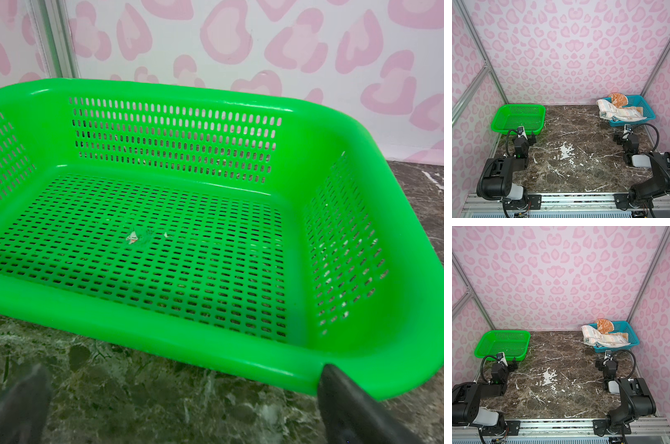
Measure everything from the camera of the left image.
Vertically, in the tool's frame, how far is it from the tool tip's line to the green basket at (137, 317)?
2 millimeters up.
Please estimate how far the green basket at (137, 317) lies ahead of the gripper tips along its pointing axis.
26 millimeters.
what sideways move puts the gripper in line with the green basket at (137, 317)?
17 millimeters left.
